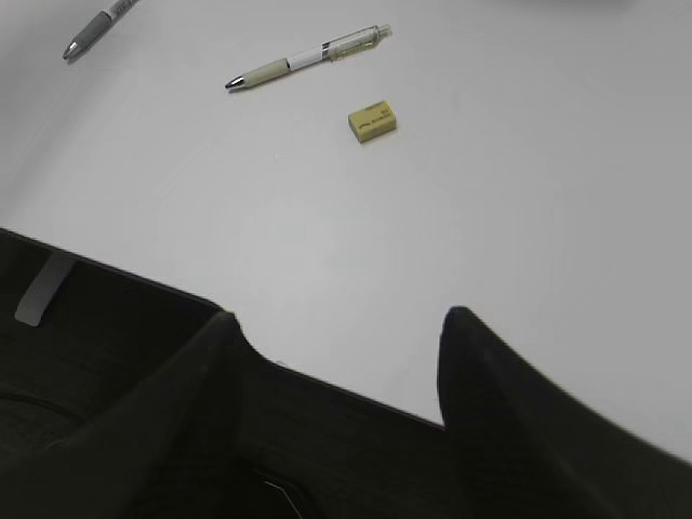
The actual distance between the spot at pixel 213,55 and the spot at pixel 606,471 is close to 44.5 cm.
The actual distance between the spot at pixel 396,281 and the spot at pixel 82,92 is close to 30.0 cm.
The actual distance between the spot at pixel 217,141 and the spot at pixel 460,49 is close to 20.8 cm.
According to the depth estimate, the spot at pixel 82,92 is 43.4 cm from the camera.
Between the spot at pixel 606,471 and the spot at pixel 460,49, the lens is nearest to the spot at pixel 606,471.
